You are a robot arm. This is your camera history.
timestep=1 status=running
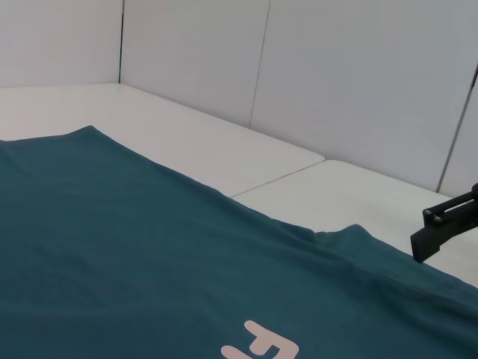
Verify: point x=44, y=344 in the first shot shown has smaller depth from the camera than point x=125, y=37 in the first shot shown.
Yes

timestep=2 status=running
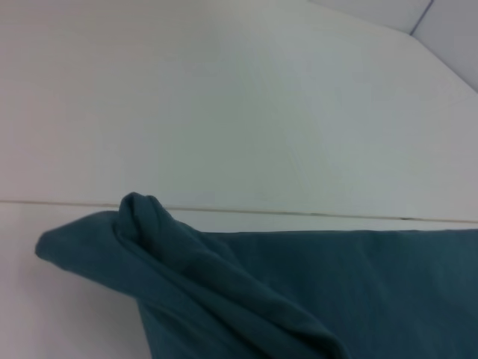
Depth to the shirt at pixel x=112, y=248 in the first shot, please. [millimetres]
Approx. 442 mm

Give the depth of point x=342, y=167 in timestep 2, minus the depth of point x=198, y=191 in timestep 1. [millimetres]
-116 mm

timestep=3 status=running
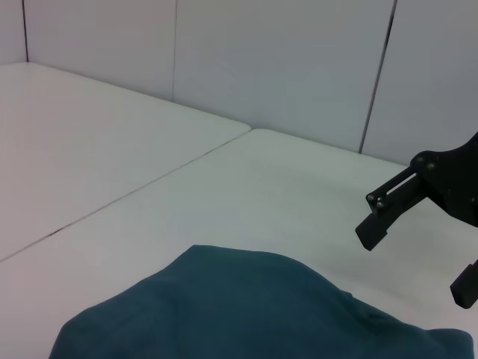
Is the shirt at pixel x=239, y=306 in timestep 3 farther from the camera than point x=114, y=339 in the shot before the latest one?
Yes

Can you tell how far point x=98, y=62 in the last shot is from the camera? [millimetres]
Approx. 986 mm

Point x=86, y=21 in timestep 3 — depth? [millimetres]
Approx. 963 mm

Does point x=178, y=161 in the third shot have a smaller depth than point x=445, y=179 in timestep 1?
Yes

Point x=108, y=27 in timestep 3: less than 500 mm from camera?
No

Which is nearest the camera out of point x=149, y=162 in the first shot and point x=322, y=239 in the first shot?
Point x=322, y=239 in the first shot

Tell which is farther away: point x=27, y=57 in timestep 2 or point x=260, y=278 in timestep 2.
Point x=27, y=57 in timestep 2

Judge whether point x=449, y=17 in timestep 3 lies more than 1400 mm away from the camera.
No

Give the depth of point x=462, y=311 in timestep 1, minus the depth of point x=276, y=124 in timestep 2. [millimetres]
-67 mm

